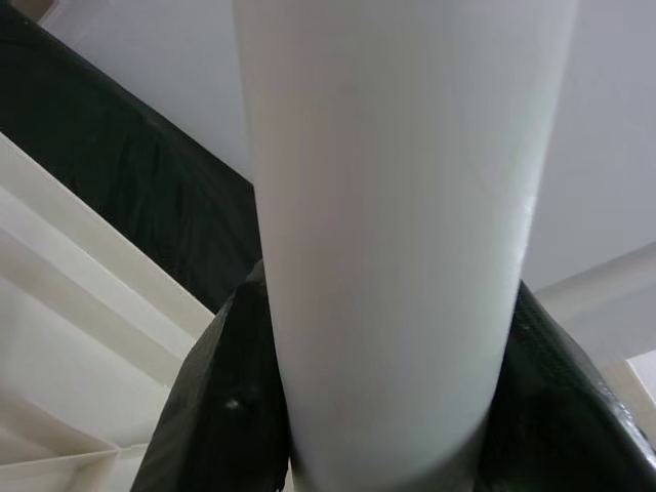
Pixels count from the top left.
(1) How much further from the lens than pixel (354, 400) is pixel (28, 199) in inches? Tell me briefly.
Solution: The camera's distance to pixel (28, 199) is greater than its distance to pixel (354, 400) by 8.3 inches.
(2) What is the distance between pixel (18, 220) and pixel (270, 384), measured point to point in inches? Tell me briefly.
Solution: Measured point to point, pixel (18, 220) and pixel (270, 384) are 11.0 inches apart.
(3) How far into the scene is pixel (84, 311), counting from the camera in inches? Tell me briefly.
Solution: The range from the camera to pixel (84, 311) is 10.8 inches.
(4) From the camera's viewpoint, is pixel (91, 235) closer in than pixel (270, 384)? (yes/no)
Solution: no
(5) is pixel (18, 220) nearer to camera compared to pixel (119, 263)
(yes/no)
Solution: yes
(6) Work out how far pixel (354, 400) is from pixel (91, 235). In inches, please. Tell me briefly.
Solution: The real-world distance between pixel (354, 400) and pixel (91, 235) is approximately 11.9 inches.
